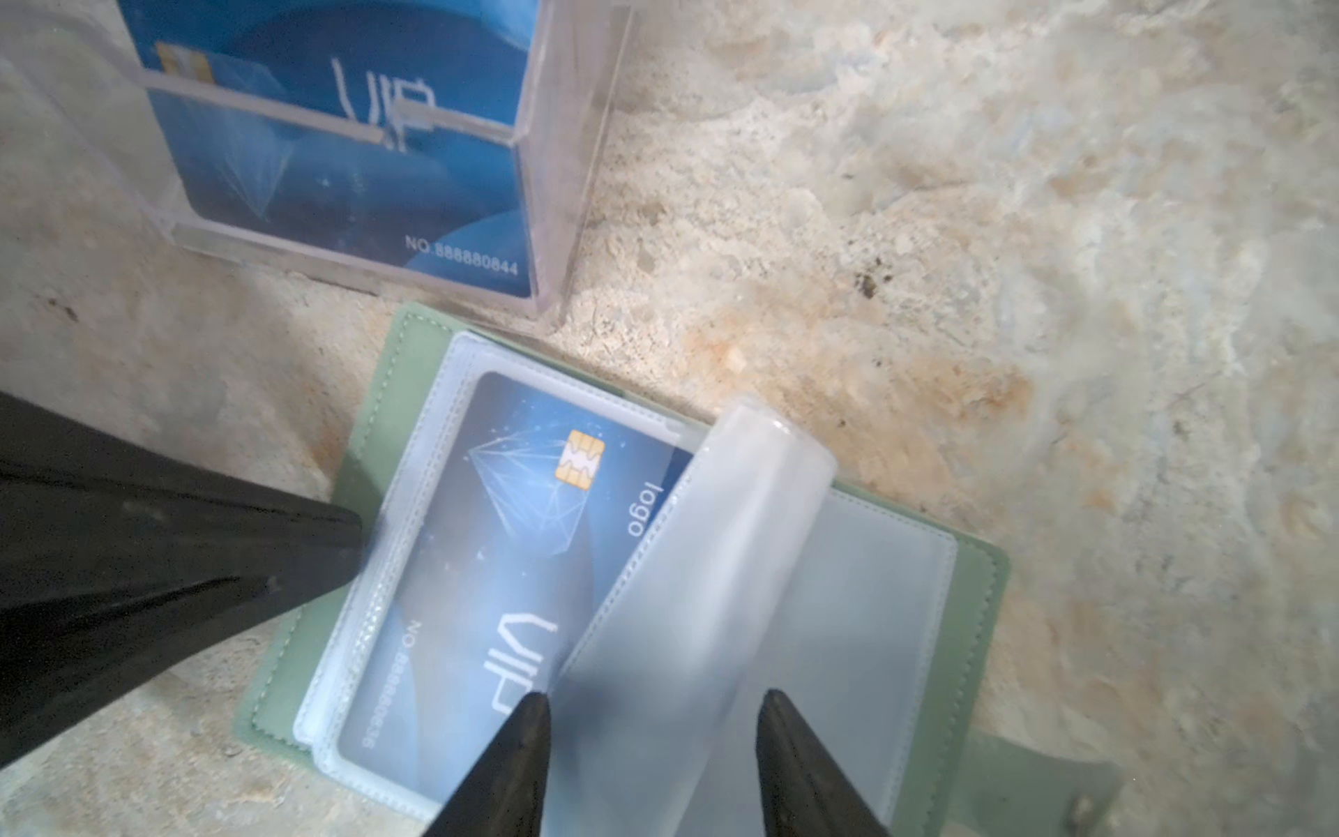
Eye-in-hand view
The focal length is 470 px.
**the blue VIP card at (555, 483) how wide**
Something like 4.2cm.

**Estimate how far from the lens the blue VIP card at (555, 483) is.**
Roughly 10.7cm.

